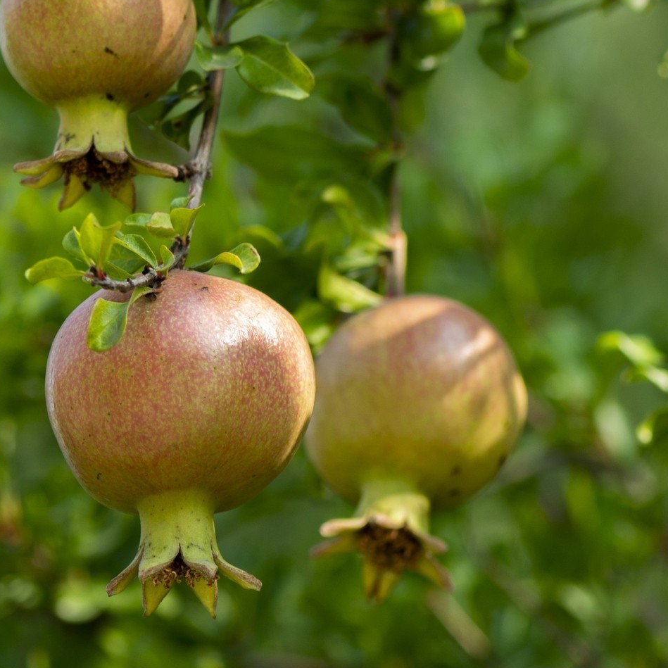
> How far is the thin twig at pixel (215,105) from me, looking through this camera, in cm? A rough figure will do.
~55 centimetres
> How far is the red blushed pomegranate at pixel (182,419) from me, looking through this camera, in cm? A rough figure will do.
~48 centimetres
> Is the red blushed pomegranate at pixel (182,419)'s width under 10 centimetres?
yes
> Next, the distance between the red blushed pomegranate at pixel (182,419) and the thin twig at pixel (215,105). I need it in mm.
~111 millimetres
